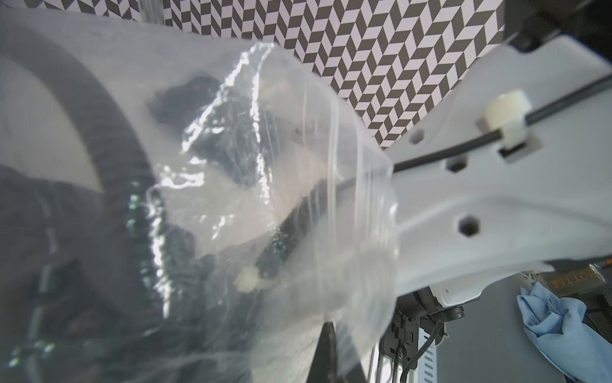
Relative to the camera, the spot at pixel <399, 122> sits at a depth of 0.498 m.
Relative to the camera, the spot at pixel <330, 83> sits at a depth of 0.479 m.
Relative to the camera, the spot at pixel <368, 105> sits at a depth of 0.490 m.
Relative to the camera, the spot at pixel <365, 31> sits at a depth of 0.403 m.
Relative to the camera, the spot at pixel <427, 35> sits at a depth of 0.382 m.
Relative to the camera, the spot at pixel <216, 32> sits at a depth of 0.480 m.
